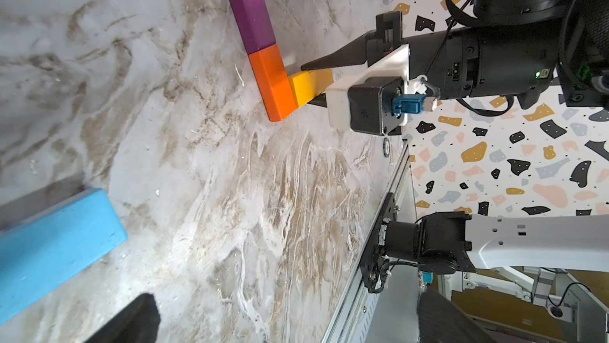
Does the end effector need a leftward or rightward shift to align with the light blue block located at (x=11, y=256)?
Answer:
left
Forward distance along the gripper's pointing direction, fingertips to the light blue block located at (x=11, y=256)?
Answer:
~13mm
